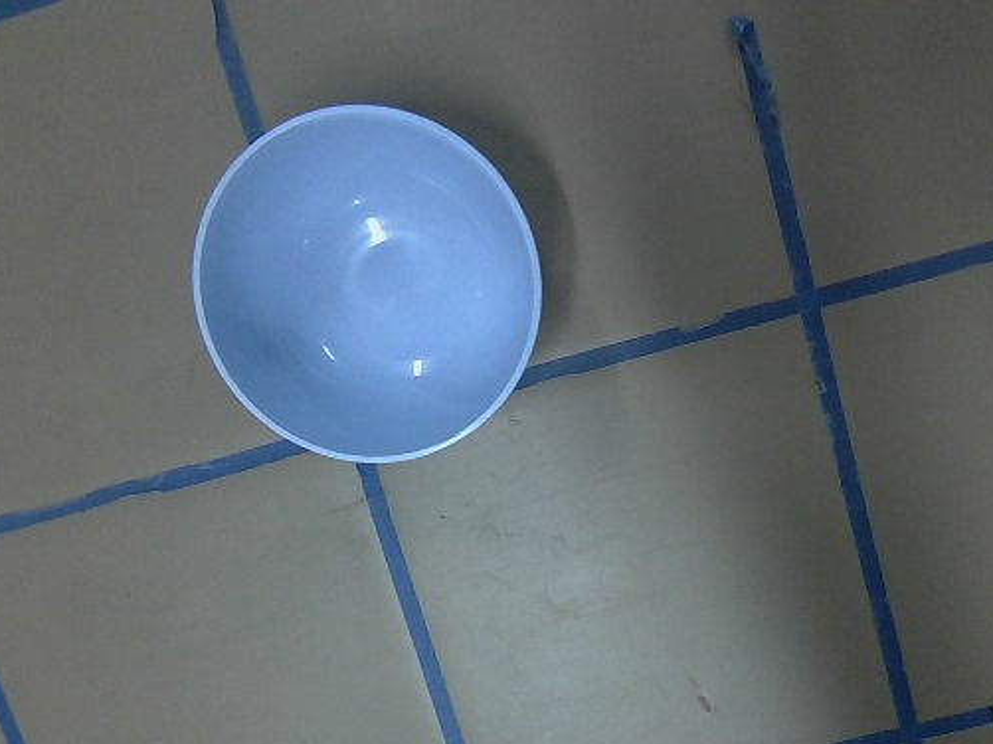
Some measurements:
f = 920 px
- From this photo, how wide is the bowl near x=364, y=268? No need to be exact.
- ~15 cm
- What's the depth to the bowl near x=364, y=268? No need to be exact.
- ~45 cm
